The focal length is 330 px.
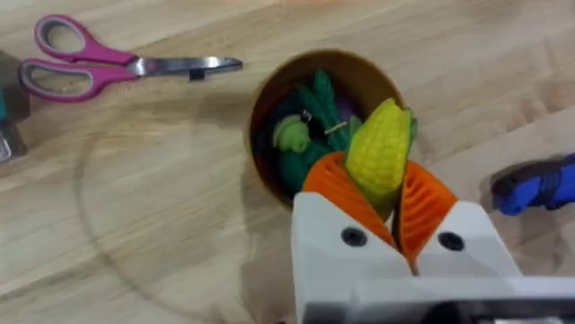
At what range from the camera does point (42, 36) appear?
0.335 metres

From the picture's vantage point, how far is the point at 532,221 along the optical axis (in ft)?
1.348

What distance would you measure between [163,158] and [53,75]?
13.7cm

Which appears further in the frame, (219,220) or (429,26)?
(429,26)

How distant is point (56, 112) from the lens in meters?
0.335

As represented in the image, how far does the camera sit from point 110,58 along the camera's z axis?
1.119ft

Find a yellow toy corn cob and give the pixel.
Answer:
[379,154]

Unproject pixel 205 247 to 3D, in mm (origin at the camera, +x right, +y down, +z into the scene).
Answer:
(-84, 87, 344)

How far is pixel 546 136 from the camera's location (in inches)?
16.80

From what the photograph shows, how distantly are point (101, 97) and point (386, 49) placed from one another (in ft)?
1.086

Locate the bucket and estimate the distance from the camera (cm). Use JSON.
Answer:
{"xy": [269, 113], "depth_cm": 32.7}

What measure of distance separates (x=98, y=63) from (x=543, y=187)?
0.518m

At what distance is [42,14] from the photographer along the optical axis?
1.127 ft

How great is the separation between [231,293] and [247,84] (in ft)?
0.749

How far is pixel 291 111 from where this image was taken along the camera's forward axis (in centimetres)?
32.3

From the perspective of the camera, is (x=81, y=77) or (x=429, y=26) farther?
(x=429, y=26)

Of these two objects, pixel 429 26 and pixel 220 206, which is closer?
pixel 220 206

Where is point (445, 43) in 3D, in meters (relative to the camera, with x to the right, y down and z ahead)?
(0.204, -0.154, 0.416)

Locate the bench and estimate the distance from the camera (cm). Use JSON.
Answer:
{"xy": [135, 207], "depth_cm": 33.8}

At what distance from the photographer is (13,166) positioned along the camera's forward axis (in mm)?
324
